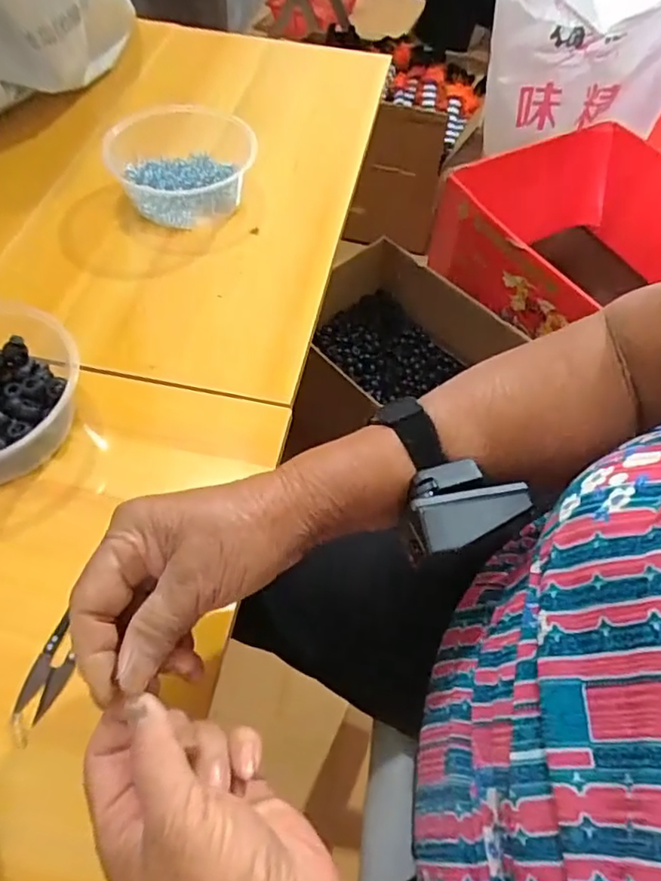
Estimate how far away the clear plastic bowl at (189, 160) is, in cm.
56.7
